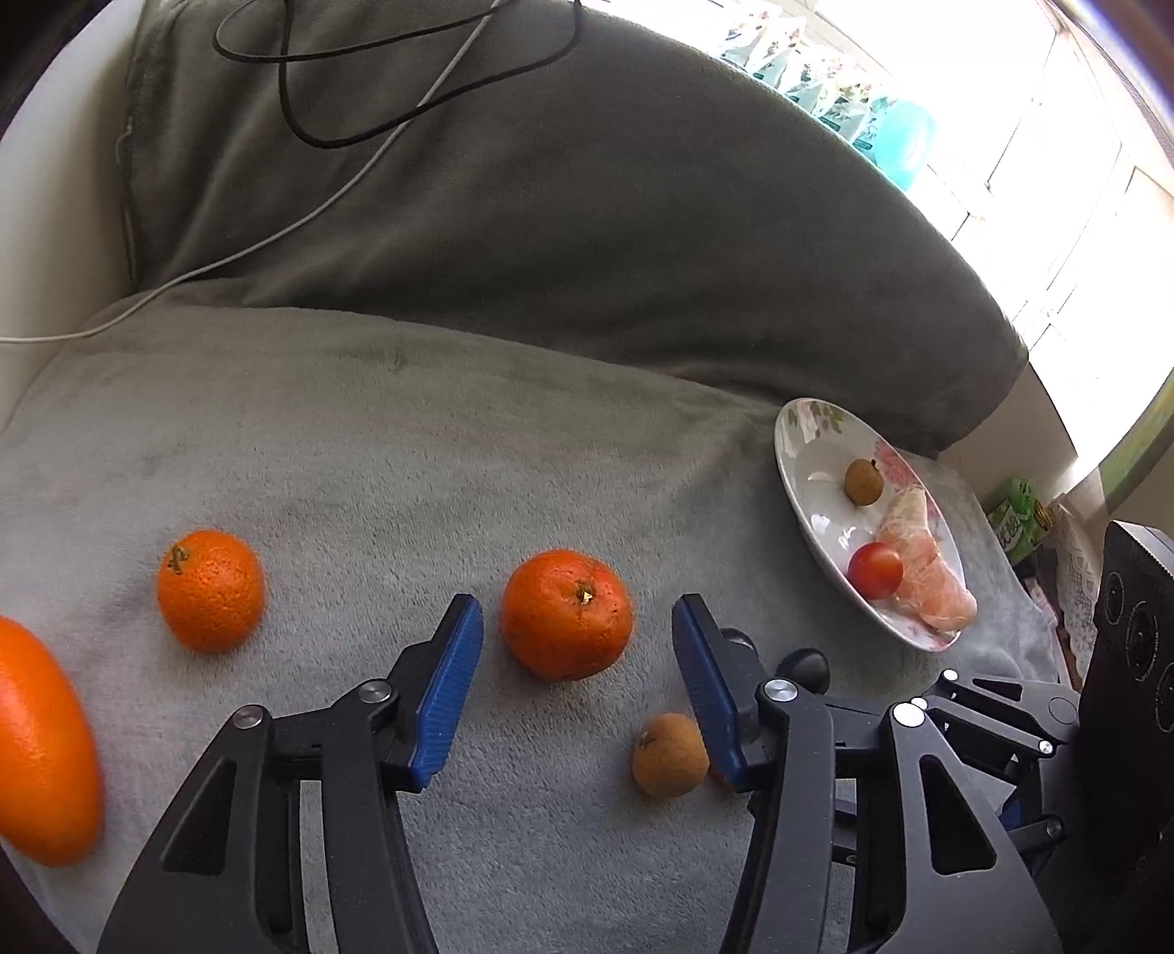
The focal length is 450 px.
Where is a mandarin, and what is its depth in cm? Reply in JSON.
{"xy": [567, 616], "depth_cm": 12.0}
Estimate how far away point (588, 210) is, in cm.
20.9
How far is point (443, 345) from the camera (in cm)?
21.1
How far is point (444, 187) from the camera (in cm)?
18.9
